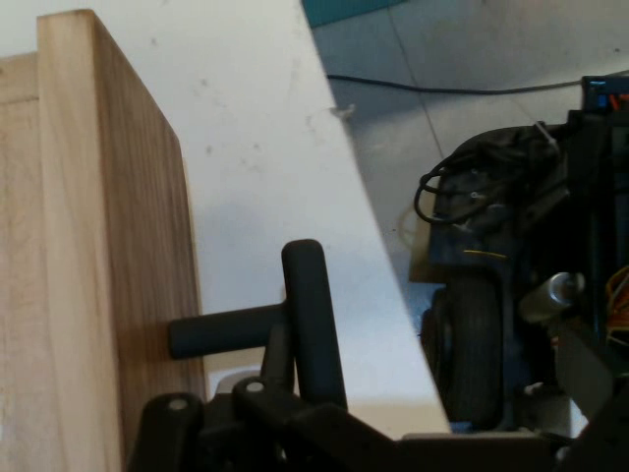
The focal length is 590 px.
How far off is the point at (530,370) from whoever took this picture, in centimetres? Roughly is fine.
That's 68 cm.

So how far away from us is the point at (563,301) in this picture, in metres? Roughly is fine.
0.57 m, roughly.

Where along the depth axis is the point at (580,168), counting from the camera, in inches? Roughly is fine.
I'd say 21 in.

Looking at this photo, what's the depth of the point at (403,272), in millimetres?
Roughly 835 mm.

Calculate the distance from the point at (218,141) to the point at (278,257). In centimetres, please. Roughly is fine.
That's roughly 7 cm.

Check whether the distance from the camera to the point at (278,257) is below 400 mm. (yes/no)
yes

